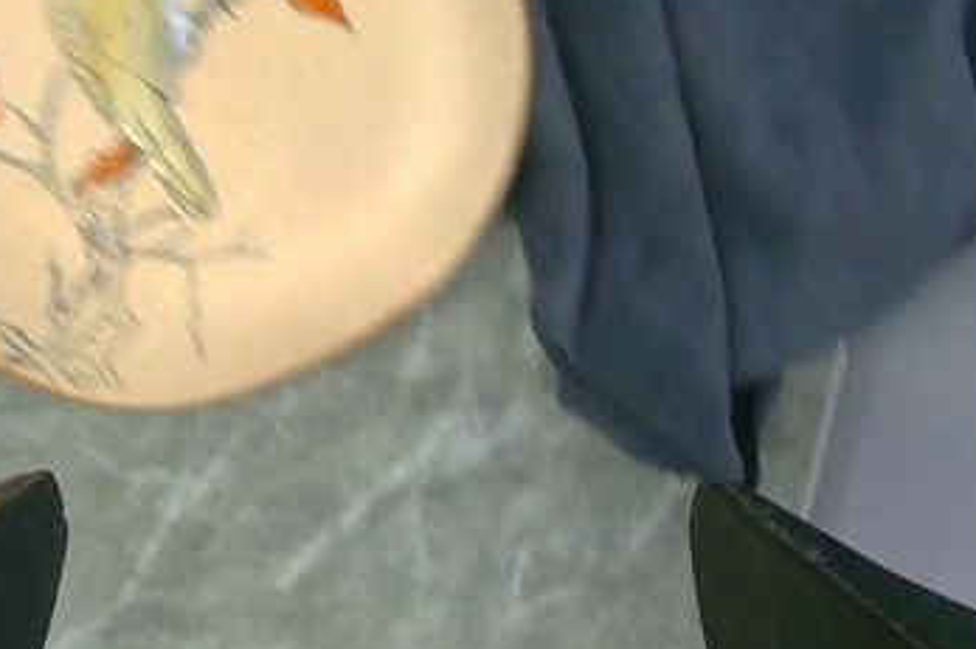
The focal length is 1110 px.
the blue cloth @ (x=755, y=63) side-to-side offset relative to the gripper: right 4.4 inches
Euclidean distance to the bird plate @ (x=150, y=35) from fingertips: 8.3 inches
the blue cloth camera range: 13.7 inches
